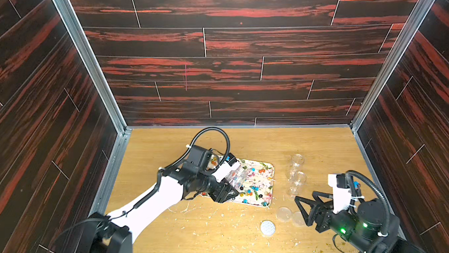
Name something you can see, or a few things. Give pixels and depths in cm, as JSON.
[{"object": "clear plastic jar lid", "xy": [283, 213], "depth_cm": 93.4}]
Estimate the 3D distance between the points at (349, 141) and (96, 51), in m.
1.166
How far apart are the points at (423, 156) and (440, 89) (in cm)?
21.8
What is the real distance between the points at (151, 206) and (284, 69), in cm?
76.2
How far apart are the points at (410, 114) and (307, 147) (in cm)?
40.2
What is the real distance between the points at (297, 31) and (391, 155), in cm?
61.7
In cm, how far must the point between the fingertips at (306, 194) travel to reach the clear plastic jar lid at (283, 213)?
29.4
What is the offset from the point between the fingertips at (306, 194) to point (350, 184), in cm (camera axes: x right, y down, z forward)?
4.9, -4.9, -14.1
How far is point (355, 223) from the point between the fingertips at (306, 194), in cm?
18.0
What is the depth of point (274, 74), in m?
1.013
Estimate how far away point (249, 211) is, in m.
0.949
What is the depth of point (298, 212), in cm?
93.1
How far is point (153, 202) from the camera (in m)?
0.519
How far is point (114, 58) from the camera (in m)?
0.957
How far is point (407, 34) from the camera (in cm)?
87.2
